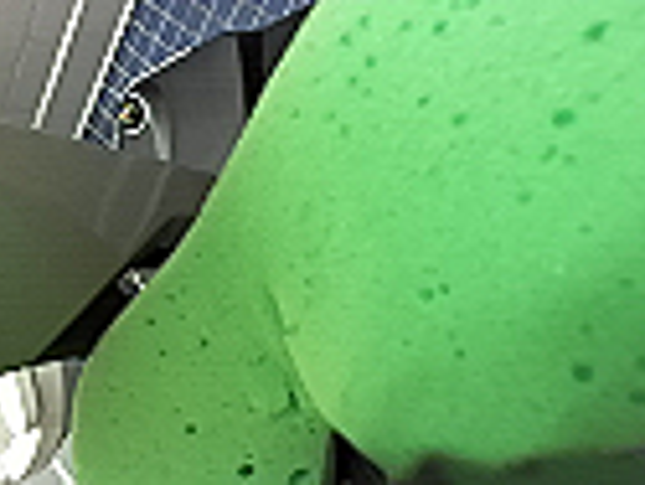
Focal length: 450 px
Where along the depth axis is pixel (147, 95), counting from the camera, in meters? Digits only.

0.583

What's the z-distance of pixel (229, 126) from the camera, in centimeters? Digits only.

52.5

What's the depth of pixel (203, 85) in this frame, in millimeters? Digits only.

549

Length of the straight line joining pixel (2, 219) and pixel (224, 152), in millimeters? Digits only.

424

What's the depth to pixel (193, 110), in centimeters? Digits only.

55.5

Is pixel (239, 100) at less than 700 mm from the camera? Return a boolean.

true

